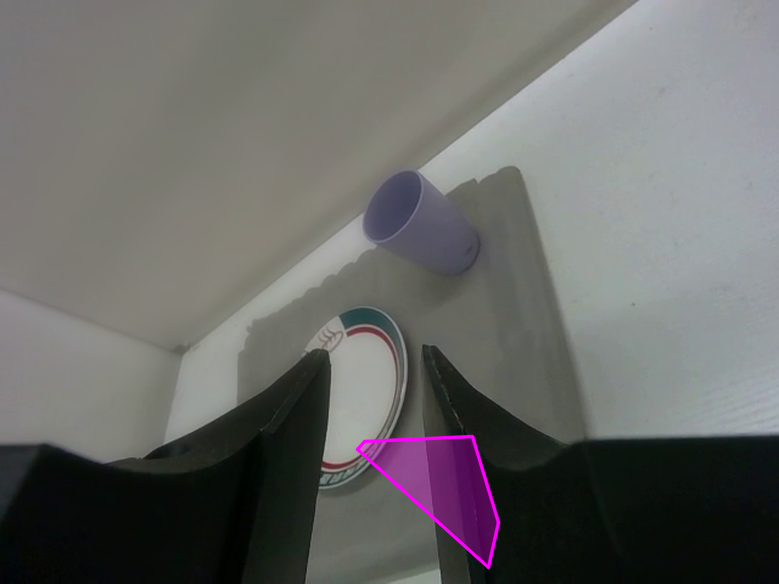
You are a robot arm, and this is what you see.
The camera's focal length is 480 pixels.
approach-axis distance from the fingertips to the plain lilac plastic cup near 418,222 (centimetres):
24.0
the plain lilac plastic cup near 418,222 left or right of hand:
right
